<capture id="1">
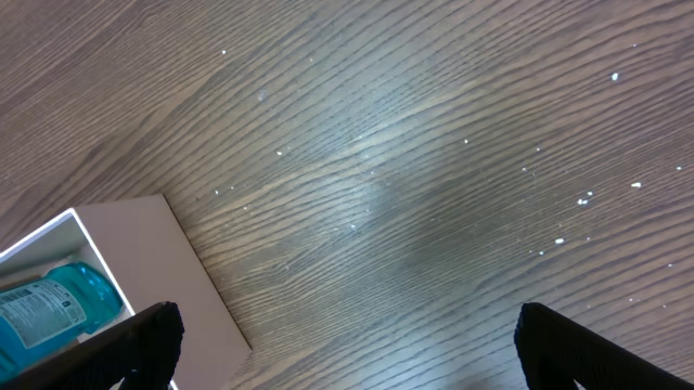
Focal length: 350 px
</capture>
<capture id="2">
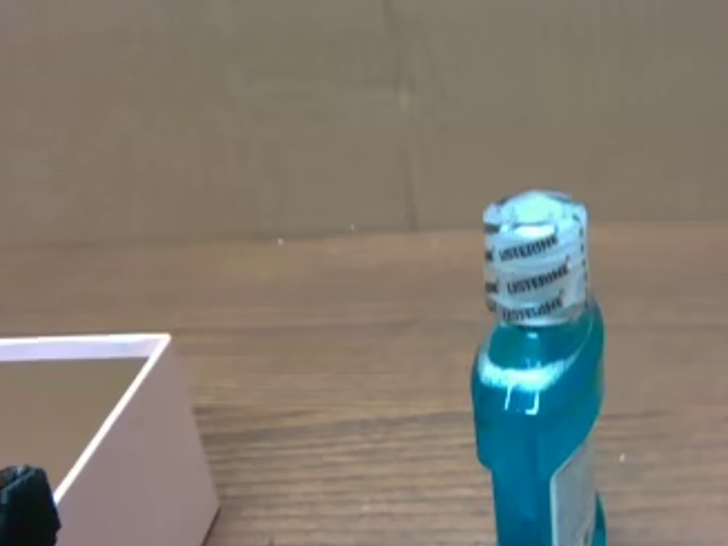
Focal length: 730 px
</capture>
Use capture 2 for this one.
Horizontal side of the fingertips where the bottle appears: right
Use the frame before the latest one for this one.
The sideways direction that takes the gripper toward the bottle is left.
